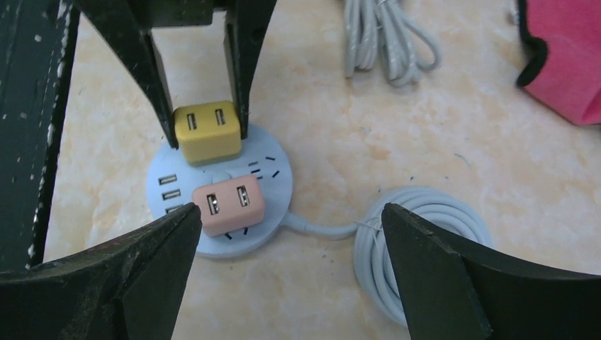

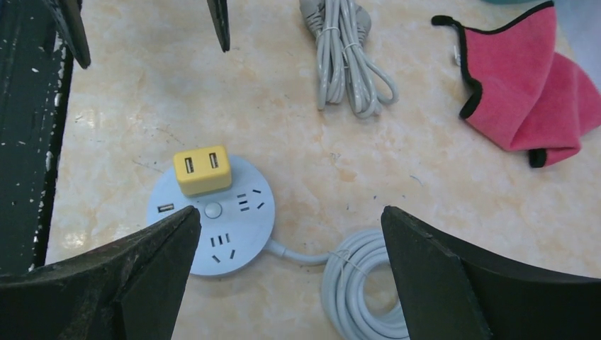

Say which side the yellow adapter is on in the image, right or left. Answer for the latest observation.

left

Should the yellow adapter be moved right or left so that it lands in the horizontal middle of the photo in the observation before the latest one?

right

